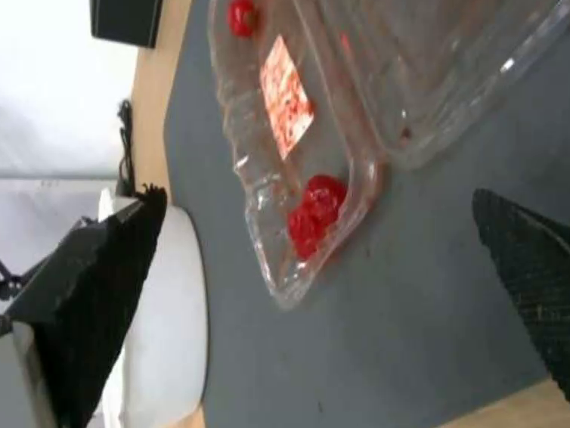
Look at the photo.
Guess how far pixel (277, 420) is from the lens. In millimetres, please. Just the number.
285
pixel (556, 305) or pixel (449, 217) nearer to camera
pixel (556, 305)
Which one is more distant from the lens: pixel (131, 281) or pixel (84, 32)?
pixel (84, 32)
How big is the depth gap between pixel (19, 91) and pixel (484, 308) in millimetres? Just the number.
584
